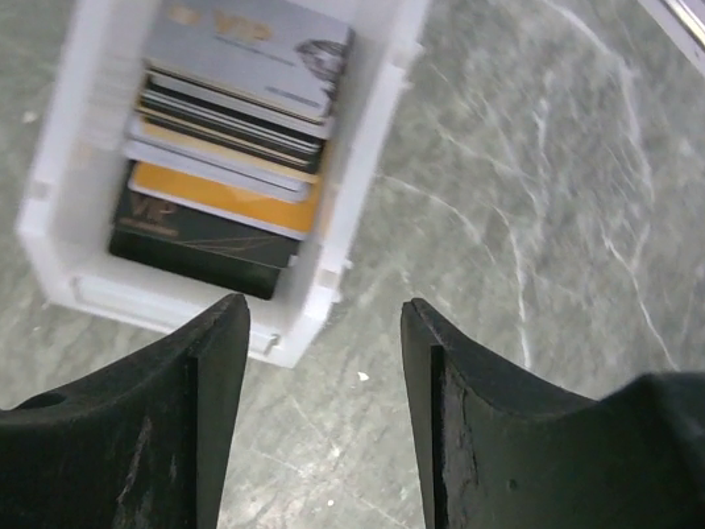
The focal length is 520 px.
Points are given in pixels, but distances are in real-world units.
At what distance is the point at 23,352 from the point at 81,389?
0.745ft

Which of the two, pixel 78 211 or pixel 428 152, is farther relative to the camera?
pixel 428 152

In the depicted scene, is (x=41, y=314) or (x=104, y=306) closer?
(x=104, y=306)

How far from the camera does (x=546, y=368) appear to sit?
31.1 cm

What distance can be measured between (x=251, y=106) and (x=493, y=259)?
0.513 feet

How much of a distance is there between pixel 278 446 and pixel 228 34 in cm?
21.9

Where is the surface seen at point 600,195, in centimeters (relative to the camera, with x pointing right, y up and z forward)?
(14.2, 3.9, 29.7)

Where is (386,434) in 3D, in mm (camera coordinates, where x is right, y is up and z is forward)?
(20, -99, 305)

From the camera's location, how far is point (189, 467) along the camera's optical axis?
9.1 centimetres

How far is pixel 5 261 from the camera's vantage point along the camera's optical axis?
0.858ft

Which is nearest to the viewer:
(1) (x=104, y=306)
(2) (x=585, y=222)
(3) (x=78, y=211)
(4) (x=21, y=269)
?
(3) (x=78, y=211)

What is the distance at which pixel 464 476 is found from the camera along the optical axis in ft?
0.241

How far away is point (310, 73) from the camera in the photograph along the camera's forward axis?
0.239 meters

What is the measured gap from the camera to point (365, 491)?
12.19 inches

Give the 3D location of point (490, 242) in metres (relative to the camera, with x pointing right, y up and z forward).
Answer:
(0.078, 0.013, 0.293)

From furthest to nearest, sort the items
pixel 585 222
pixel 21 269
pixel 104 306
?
pixel 585 222
pixel 21 269
pixel 104 306

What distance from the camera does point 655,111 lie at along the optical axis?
0.961 feet

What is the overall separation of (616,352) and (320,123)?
0.223 metres

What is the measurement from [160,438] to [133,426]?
0.010 m

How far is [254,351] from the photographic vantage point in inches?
9.86

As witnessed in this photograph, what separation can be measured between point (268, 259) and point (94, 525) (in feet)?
0.629

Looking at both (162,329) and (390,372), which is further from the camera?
(390,372)

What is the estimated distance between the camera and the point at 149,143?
0.235m
